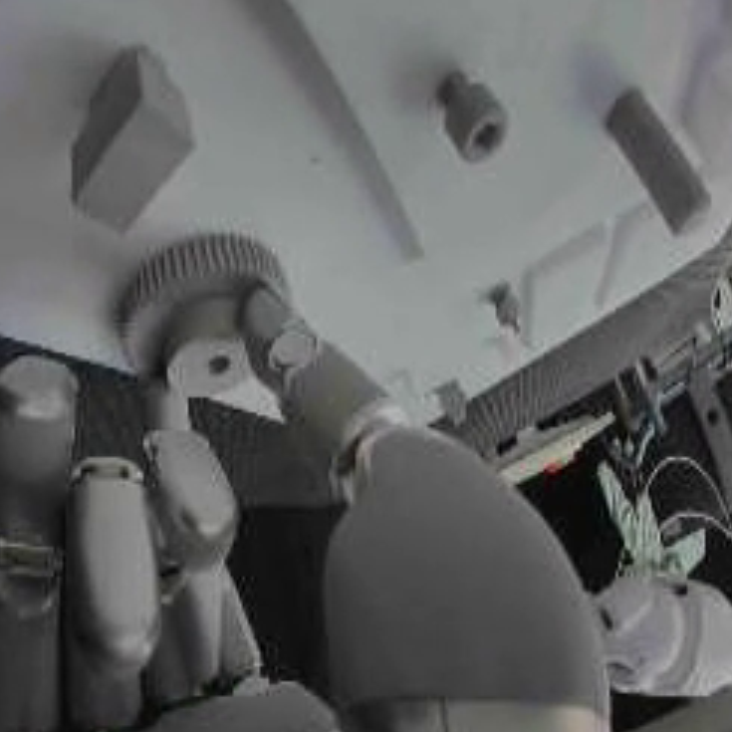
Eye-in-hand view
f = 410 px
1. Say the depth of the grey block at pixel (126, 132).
0.053 m from the camera.
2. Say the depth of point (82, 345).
0.117 m from the camera.
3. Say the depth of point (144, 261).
0.106 m from the camera.
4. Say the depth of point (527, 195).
0.144 m from the camera.
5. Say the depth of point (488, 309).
0.235 m from the camera.
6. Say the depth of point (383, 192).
0.130 m from the camera.
